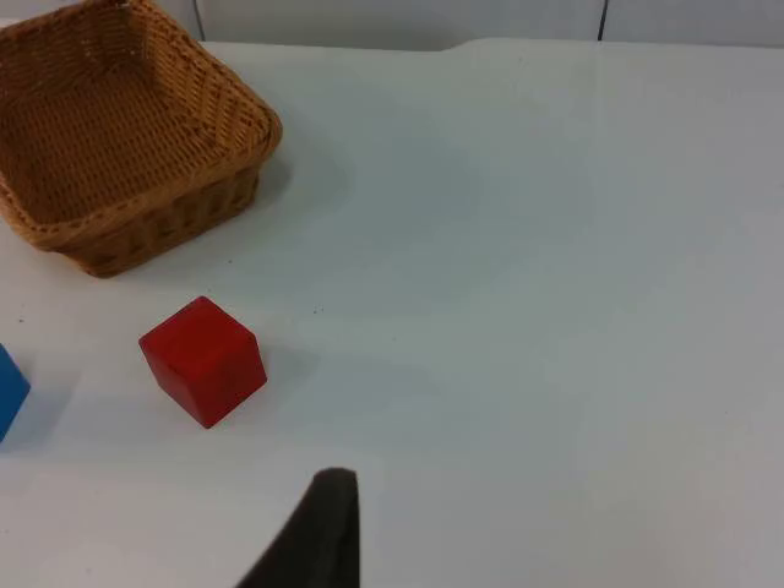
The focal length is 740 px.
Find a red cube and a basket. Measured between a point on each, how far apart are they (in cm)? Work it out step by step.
Red cube: at (202, 355), depth ≈ 42.8 cm
Basket: at (137, 143), depth ≈ 62.4 cm
Difference across the image ≈ 19.5 cm
Depth difference = 62.4 − 42.8 = 19.6 cm
Total distance = √(difference across the image² + depth difference²) = √(19.5² + 19.6²) = 27.6 cm
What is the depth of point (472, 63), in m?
0.702
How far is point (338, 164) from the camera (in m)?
0.614
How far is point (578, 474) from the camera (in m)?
0.426
